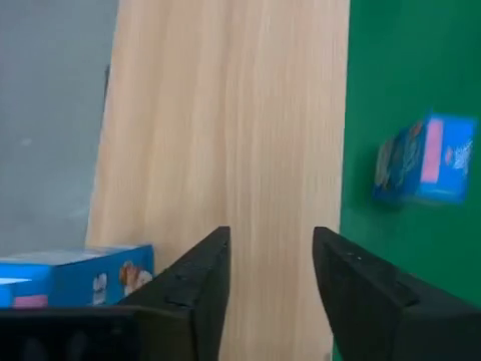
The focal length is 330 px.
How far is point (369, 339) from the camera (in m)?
0.07
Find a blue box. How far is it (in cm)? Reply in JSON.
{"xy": [424, 155], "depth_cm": 27.0}
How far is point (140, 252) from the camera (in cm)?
22.3
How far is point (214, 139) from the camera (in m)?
0.26
